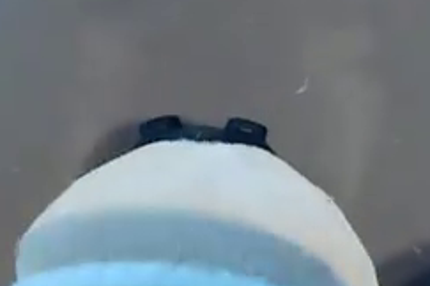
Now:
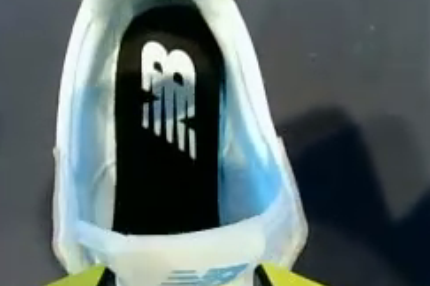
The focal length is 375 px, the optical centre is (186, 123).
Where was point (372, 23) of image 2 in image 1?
out of view
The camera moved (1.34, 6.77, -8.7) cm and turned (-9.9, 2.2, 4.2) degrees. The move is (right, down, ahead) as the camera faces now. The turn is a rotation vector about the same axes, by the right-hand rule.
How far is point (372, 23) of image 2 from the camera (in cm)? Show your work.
Match in image 1: out of view, so can't triangulate
Depth by eye ~ 23.8 cm
